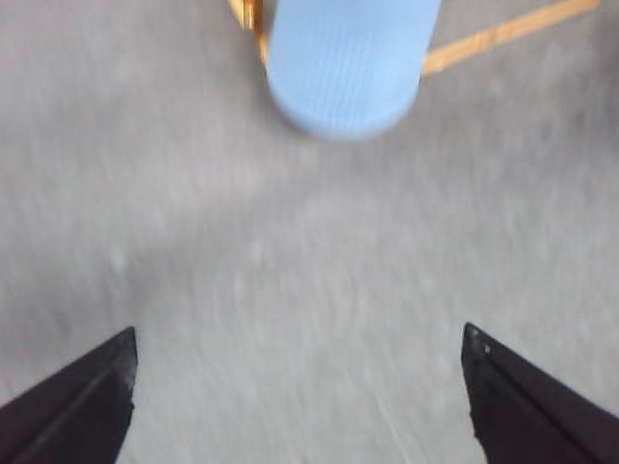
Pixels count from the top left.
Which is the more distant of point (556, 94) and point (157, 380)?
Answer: Point (556, 94).
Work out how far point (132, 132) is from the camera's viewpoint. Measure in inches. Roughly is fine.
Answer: 13 in.
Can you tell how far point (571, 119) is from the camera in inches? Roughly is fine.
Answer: 14 in.
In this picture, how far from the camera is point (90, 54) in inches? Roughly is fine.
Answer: 13 in.
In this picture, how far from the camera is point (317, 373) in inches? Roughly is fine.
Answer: 12 in.
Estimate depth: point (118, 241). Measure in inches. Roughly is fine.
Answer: 12 in.
